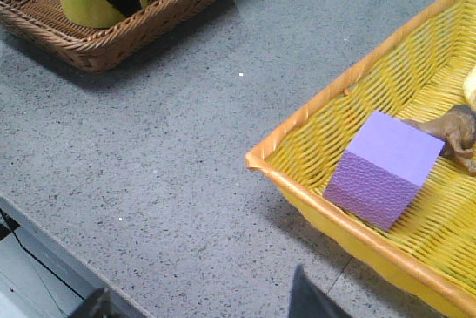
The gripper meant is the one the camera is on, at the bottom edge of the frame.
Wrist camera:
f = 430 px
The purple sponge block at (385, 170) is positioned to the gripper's right.
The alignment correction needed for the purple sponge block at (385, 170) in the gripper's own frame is 13 centimeters to the right and 2 centimeters down.
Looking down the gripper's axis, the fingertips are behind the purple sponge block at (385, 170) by 21 centimeters.
